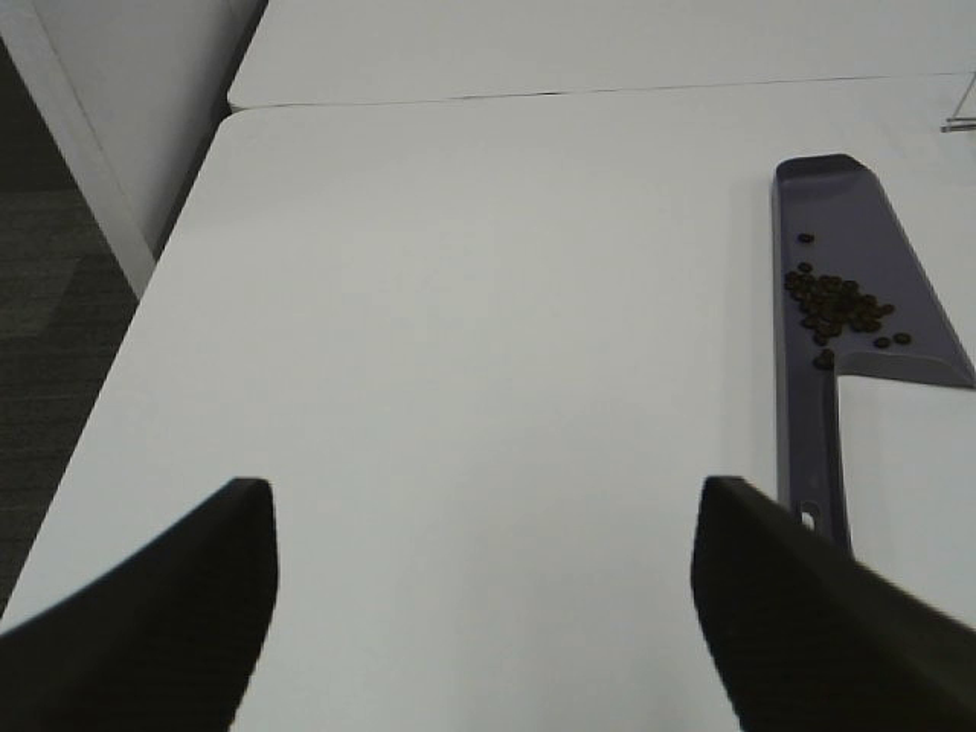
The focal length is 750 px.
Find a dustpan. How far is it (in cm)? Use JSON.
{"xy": [837, 246], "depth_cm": 53.7}
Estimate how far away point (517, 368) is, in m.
0.478
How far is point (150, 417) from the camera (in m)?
0.466
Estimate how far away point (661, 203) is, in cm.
57.4
